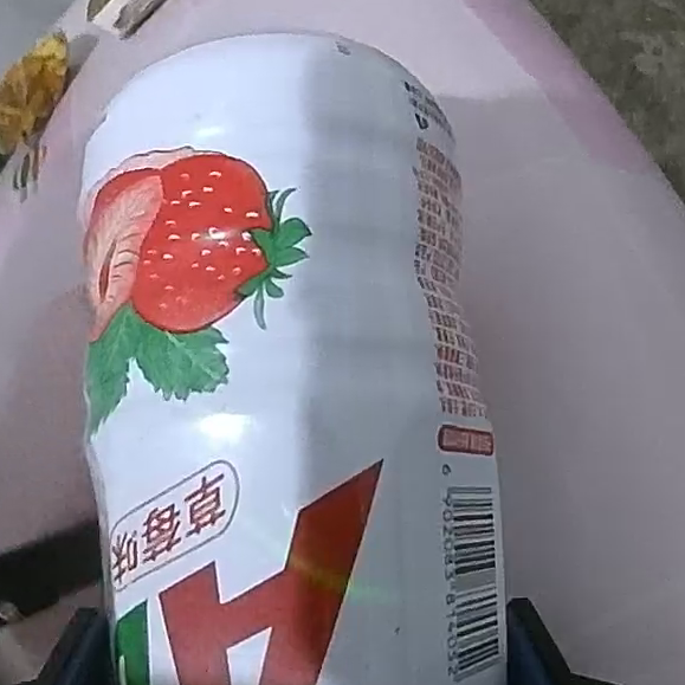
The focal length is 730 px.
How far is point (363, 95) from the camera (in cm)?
9.8
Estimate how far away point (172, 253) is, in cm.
9.3
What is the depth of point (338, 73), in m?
0.097
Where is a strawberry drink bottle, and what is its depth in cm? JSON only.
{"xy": [289, 431], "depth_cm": 8.7}
